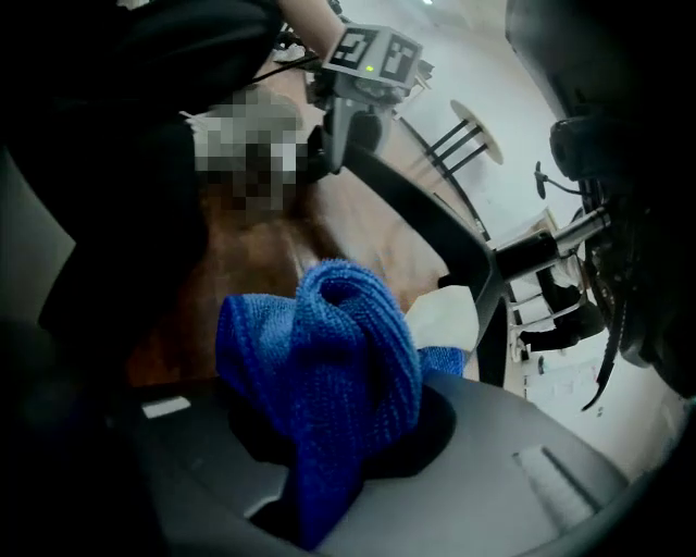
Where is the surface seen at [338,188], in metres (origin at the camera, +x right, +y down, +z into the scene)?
(-0.016, -0.178, 0.324)

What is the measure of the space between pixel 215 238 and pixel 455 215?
295 mm

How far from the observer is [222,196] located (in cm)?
17.7

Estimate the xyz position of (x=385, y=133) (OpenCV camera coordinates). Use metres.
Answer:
(0.059, -0.211, 0.199)

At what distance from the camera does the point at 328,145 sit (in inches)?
6.88

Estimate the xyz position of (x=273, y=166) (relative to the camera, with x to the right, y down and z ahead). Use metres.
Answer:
(-0.128, -0.187, 0.245)

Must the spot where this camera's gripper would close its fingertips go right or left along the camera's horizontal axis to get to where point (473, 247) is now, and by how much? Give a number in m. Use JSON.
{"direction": "right", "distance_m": 0.175}

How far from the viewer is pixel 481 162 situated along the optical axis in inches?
64.25

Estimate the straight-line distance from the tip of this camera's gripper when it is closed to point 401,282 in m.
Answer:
0.244

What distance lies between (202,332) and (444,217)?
0.983ft

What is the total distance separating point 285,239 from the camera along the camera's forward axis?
21.0 cm

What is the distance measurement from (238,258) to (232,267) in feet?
0.043

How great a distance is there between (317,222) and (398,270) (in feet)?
0.608

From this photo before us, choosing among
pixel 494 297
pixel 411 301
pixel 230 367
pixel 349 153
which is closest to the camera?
pixel 230 367

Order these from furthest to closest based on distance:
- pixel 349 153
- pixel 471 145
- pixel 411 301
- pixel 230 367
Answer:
pixel 471 145, pixel 411 301, pixel 349 153, pixel 230 367

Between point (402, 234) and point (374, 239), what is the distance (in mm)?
121

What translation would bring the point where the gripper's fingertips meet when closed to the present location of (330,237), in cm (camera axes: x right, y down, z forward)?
(-1.9, -10.9, 15.0)

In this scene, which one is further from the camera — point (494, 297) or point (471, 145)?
point (471, 145)

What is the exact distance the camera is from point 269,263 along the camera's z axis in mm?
185

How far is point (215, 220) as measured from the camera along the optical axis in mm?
163

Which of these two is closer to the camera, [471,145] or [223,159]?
[223,159]

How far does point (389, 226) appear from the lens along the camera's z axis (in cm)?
37.5

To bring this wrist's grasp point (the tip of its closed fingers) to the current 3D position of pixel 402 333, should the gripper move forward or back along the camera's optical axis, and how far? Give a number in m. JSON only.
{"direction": "back", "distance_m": 0.041}

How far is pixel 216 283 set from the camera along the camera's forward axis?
14.4cm

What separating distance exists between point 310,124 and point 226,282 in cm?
49.9

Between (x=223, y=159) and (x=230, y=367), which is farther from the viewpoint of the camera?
(x=223, y=159)

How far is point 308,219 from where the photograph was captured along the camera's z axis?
9.68 inches
